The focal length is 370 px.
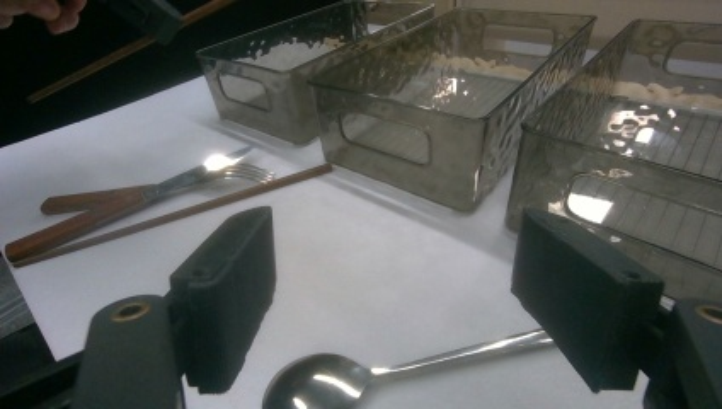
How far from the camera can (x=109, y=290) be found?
24.9 centimetres

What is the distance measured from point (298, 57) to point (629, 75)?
1.290ft

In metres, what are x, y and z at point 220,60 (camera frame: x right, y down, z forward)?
(-0.143, -0.147, 0.377)

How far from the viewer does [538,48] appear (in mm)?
415

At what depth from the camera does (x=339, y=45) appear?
0.569 meters

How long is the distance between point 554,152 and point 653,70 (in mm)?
262

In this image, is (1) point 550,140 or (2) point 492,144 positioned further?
(2) point 492,144

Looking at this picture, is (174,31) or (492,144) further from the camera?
(174,31)

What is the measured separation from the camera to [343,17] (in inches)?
21.71

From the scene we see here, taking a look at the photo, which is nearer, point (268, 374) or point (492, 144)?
point (268, 374)

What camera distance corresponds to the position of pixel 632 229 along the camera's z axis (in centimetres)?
23.9

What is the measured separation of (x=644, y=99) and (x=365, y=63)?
28.7 cm

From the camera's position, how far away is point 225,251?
0.072 m

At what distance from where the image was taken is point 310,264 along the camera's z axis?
0.249 metres

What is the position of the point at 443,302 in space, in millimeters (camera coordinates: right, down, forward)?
(49, 57, 216)

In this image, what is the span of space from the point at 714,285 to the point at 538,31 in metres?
0.324

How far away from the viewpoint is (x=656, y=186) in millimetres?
172

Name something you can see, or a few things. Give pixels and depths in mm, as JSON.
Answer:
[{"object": "spoon", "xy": [341, 384], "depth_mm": 184}]
